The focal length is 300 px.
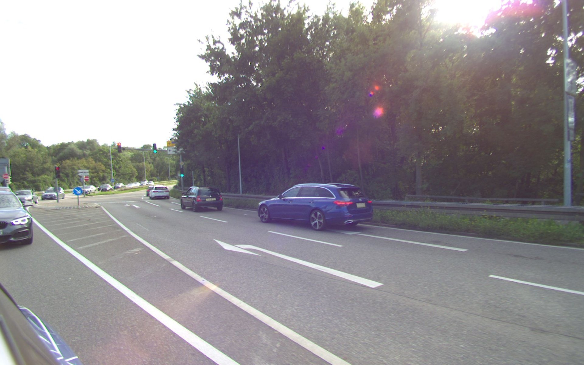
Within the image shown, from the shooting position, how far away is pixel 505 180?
13.6 m

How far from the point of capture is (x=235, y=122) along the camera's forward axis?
20.9m

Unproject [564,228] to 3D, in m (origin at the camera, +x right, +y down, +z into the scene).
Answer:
(6.35, 1.04, 6.97)

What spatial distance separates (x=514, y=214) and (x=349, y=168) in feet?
40.0

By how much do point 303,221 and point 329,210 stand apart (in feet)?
4.16

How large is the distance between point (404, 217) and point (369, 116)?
10.5 meters

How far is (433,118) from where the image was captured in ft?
42.4

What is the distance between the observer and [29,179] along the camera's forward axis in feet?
226

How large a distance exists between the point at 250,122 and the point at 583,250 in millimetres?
15340

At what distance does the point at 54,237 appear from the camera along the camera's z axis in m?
9.20

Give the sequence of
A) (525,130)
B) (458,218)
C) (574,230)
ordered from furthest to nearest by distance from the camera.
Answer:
(525,130) > (458,218) > (574,230)

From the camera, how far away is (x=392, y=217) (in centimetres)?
1020

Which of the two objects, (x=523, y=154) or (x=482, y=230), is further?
(x=523, y=154)

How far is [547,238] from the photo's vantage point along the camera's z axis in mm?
7013

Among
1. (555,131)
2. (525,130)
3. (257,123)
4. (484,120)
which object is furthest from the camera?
(257,123)

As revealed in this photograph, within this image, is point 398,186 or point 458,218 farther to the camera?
point 398,186

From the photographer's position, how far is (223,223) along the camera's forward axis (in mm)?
11984

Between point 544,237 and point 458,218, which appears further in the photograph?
point 458,218

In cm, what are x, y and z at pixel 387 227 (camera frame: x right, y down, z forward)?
(333, 147, 1005)

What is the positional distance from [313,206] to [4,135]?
93.9m

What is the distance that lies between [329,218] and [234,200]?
12911mm

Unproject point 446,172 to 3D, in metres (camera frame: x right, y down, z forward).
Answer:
(7.59, -0.40, 14.52)

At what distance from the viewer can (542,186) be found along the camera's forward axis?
13090 mm
